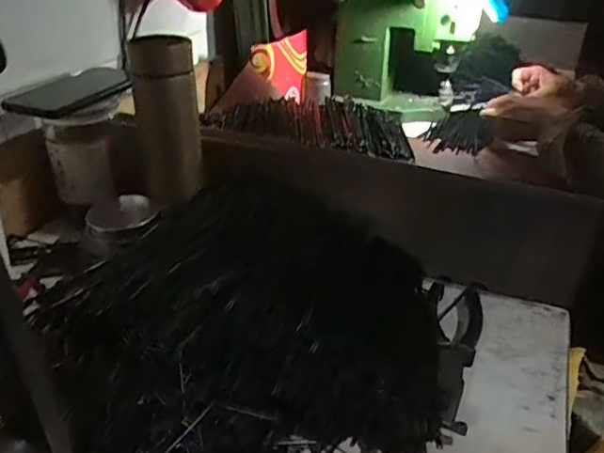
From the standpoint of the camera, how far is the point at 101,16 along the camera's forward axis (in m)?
0.732

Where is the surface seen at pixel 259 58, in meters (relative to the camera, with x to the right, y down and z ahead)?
(-0.071, -0.280, 0.933)

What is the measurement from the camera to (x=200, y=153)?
1.975 ft

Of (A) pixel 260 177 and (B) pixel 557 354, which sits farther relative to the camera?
(A) pixel 260 177

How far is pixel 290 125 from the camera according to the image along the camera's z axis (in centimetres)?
91.1

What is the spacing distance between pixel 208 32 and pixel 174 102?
42.3 cm

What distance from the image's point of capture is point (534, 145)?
87.1cm

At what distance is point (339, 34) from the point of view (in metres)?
0.991

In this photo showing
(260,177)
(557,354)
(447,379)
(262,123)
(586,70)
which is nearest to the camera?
(447,379)

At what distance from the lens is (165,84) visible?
1.807 ft

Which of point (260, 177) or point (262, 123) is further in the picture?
point (262, 123)

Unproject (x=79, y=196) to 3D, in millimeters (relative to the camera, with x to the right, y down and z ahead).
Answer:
(-255, -34, 642)

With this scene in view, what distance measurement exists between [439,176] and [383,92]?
1.571 ft

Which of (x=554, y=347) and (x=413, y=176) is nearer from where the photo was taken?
(x=554, y=347)

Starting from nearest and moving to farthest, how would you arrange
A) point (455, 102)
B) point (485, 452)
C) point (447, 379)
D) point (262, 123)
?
1. point (485, 452)
2. point (447, 379)
3. point (262, 123)
4. point (455, 102)

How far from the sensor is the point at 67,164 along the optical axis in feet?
2.065

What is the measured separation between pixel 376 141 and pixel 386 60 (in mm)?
202

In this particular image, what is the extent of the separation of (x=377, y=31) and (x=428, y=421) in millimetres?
724

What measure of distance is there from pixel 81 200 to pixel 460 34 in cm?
69.5

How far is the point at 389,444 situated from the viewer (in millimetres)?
408

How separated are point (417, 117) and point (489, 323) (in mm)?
610

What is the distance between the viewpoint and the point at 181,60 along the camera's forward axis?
1.808ft

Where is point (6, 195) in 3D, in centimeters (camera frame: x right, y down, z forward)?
(-33.1, -3.4, 62.7)
